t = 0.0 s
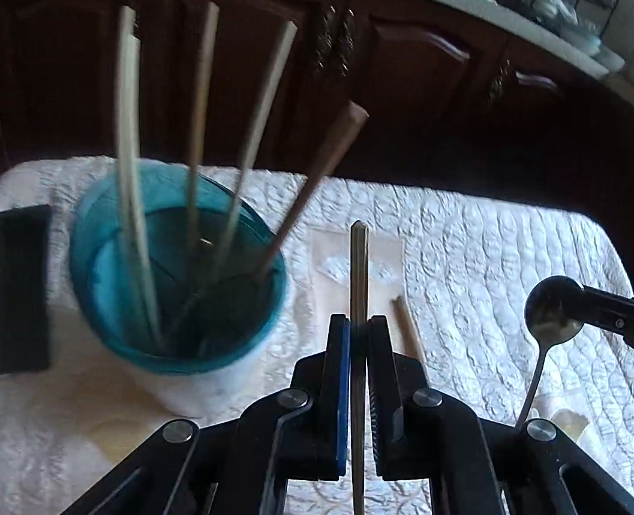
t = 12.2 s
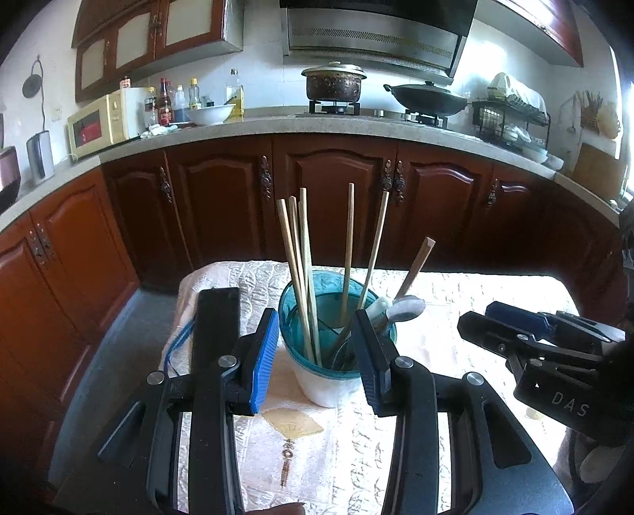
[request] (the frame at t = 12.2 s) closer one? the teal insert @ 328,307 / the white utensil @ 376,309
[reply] Closer: the white utensil
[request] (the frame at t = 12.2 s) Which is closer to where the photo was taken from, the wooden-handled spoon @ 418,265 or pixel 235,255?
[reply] The closer one is the wooden-handled spoon @ 418,265.
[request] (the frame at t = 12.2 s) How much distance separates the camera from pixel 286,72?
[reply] That's 97.6 cm.
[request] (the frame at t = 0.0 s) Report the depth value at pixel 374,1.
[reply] Looks like 60.0 cm.
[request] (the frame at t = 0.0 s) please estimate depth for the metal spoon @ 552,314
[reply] 18.6 cm, roughly.
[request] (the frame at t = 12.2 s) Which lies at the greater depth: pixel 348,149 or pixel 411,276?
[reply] My answer is pixel 348,149.
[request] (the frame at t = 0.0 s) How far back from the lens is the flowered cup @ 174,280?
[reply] 22.3 cm, roughly.
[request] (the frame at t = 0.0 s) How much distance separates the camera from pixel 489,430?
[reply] Roughly 7.1 cm.
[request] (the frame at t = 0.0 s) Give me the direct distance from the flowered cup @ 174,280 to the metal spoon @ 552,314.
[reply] Best guess: 23.3 cm.
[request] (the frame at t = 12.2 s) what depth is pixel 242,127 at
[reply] Its depth is about 65.6 cm.
